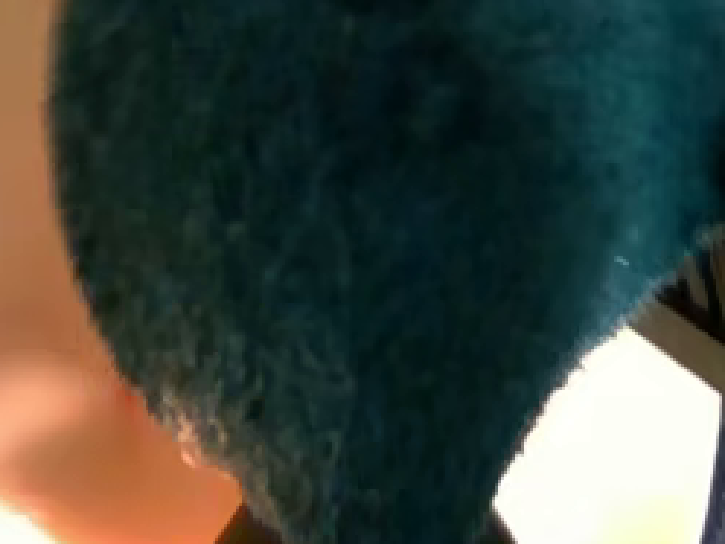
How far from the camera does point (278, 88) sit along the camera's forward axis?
6.9 centimetres

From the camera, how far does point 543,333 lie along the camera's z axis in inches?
2.71

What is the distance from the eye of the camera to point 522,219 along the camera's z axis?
6.8 cm

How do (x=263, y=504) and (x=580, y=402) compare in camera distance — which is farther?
(x=580, y=402)

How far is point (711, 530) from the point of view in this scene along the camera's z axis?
0.168 m

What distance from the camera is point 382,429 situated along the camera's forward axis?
0.070m

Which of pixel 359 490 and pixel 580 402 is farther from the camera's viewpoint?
pixel 580 402

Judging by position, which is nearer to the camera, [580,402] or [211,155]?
[211,155]

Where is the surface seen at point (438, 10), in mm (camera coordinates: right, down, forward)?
(5, -19, 66)

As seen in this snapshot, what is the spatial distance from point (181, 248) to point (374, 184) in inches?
0.64

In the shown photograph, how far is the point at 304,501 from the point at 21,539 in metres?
0.058

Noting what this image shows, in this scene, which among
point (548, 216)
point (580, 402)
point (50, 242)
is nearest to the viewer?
point (548, 216)

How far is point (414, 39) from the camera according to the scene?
0.218 ft

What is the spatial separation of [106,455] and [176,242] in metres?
0.053

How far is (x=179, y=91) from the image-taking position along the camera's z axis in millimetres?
72

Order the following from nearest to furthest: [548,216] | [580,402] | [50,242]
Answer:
[548,216] → [50,242] → [580,402]

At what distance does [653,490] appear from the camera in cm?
15.3

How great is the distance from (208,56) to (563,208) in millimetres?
29

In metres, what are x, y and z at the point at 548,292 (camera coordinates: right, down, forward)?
(0.013, 0.001, 0.068)

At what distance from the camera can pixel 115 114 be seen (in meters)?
0.074

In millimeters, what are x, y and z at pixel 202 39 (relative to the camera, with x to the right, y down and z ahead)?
(-12, -18, 71)

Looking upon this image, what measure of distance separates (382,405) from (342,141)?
0.019 meters
